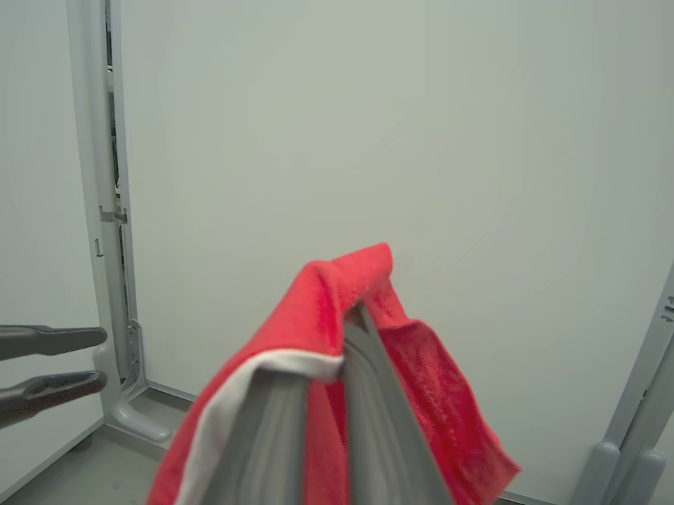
**Question:** What's the distance to pixel (665,482) from the camera position?
**Answer:** It's about 0.565 m away.

**Question:** how far is it pixel (573,212) to pixel (489,313)
**Answer:** approx 0.195 m

**Question:** Distance, pixel (93,355) to pixel (528,357)?
**Answer:** Close to 0.798 m.

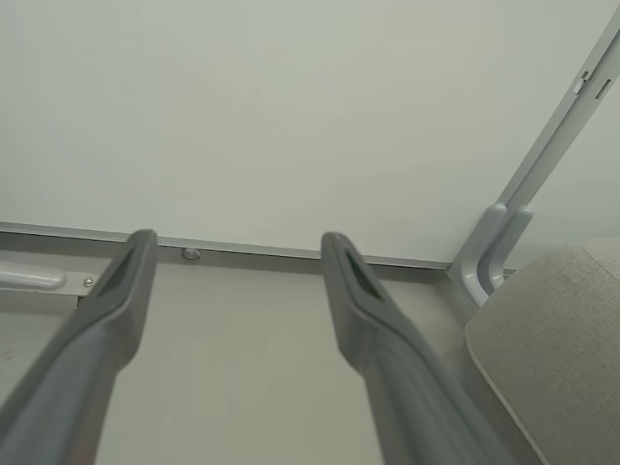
**Question:** What's the distance to pixel (387,367) from the camera position?
**Answer:** It's about 0.076 m away.

**Question:** how far is it pixel (315,124) to pixel (262,343)
**Answer:** approx 0.373 m

**Question:** Distance, pixel (387,367) to pixel (190,352)?
**Answer:** Close to 0.615 m.

